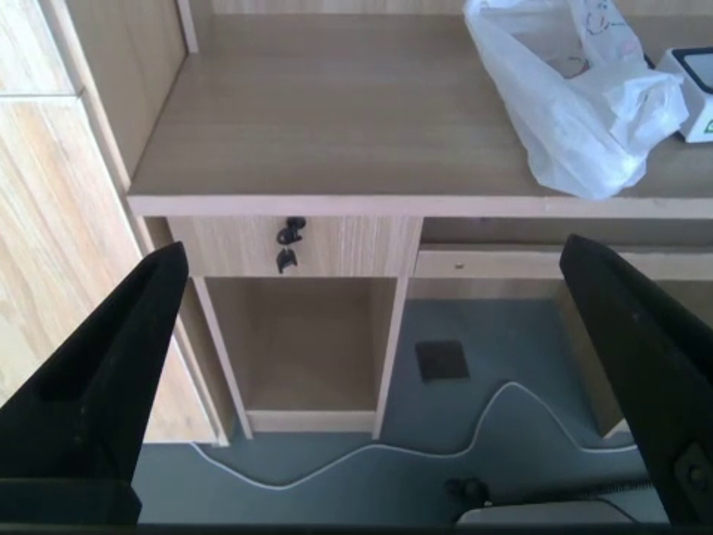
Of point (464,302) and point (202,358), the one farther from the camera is point (464,302).
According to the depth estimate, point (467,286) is 122.1 centimetres from the camera.
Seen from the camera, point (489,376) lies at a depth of 110.3 centimetres.
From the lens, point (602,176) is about 46.6 centimetres away.
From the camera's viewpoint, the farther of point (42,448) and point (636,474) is point (636,474).
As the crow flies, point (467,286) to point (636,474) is 52.2 centimetres.
